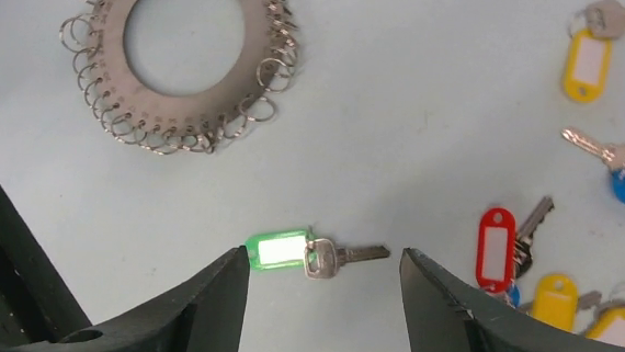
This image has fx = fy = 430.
1. To line up the gripper with the yellow-tagged key located at (x=589, y=55), which way, right or left, should the gripper be moved in the camera's view?
right
2. If a cover slid in from the right edge of the image, would the yellow-tagged key located at (x=589, y=55) be hidden after or before the green tag located at (x=280, y=249)?
before
3. With pixel rows counted downward from the top edge, which has the smaller row number, the yellow-tagged key located at (x=589, y=55) or the green tag located at (x=280, y=249)?
the yellow-tagged key
